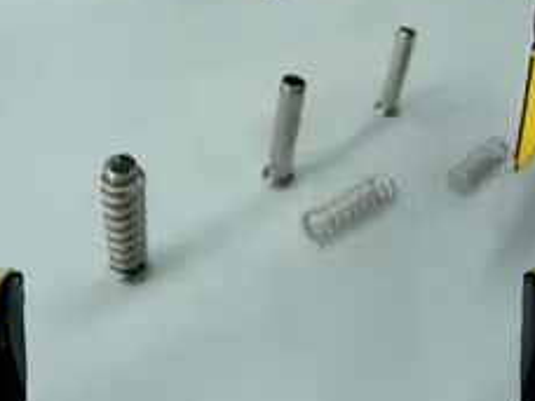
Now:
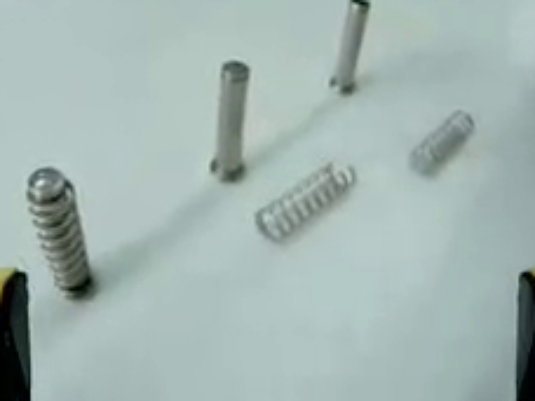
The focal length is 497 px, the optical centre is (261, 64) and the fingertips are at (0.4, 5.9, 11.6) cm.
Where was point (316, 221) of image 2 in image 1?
[358, 229]
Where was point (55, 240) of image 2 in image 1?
[120, 221]
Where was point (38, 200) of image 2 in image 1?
[112, 182]
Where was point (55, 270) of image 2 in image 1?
[114, 252]
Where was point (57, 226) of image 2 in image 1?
[125, 208]
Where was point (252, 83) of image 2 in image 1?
[306, 97]
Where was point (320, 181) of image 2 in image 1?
[363, 192]
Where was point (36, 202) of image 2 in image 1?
[109, 184]
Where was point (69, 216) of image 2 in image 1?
[136, 200]
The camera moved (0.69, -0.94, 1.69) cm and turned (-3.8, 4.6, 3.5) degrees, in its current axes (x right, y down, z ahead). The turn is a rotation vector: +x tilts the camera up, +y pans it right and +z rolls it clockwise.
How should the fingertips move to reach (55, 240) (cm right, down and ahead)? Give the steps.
Same point in image 1: (120, 221)
Lens distortion: too large to triangulate
Depth by eye ≈ 14.4 cm
Right of the camera ≈ -6.7 cm
Down from the camera ≈ 5.7 cm
Offset = (right, down, depth) − fingertips = (-6.7, 5.7, 14.4) − (0.4, 5.9, 11.6) = (-7.1, -0.2, 2.8) cm
Between the fingers? no
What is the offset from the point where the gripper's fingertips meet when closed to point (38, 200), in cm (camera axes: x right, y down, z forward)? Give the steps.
Same point in image 1: (112, 182)
Lens distortion: too large to triangulate
Depth by eye ≈ 13.4 cm
Right of the camera ≈ -6.7 cm
Down from the camera ≈ 4.1 cm
Offset = (right, down, depth) − fingertips = (-6.7, 4.1, 13.4) − (0.4, 5.9, 11.6) = (-7.1, -1.8, 1.8) cm
Between the fingers? no
